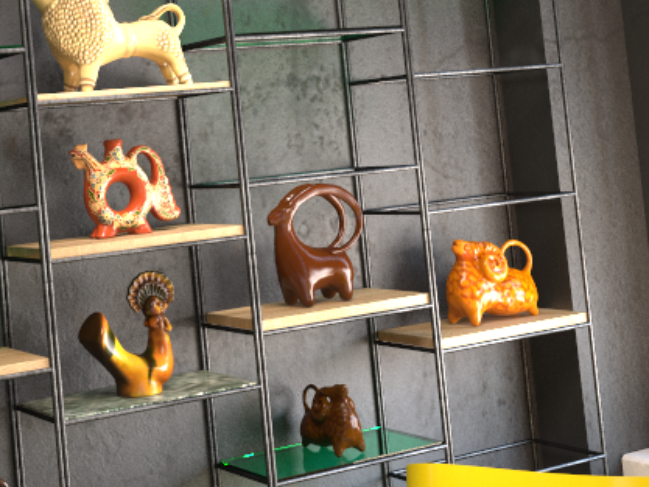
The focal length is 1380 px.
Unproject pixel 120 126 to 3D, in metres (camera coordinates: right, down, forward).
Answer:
(-0.48, -0.27, 3.26)

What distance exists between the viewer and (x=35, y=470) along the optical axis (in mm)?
3162

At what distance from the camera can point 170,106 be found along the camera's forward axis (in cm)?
333

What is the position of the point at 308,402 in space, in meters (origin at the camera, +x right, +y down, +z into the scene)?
(-0.04, 0.39, 3.57)

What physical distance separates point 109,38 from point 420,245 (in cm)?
115

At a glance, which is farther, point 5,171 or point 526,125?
point 526,125

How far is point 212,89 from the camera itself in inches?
122

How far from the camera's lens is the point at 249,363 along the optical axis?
3473 millimetres

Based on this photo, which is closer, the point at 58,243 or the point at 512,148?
the point at 58,243

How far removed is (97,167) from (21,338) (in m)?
0.43

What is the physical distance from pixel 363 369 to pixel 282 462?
41cm

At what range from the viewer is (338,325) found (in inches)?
142

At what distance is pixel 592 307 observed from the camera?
3851 millimetres

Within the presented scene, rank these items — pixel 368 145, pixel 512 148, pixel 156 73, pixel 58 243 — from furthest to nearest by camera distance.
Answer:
pixel 512 148 → pixel 368 145 → pixel 156 73 → pixel 58 243

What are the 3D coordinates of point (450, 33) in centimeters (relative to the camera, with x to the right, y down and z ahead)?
(35, -58, 381)

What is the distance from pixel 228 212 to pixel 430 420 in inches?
32.2

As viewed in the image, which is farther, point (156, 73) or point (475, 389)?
point (475, 389)

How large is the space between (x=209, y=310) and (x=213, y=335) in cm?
6

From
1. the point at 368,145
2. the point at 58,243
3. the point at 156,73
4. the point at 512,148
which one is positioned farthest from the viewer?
the point at 512,148

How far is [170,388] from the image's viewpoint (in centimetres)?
318

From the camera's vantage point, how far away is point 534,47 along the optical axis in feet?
12.4

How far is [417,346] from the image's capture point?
3760mm

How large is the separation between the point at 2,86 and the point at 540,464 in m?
1.86
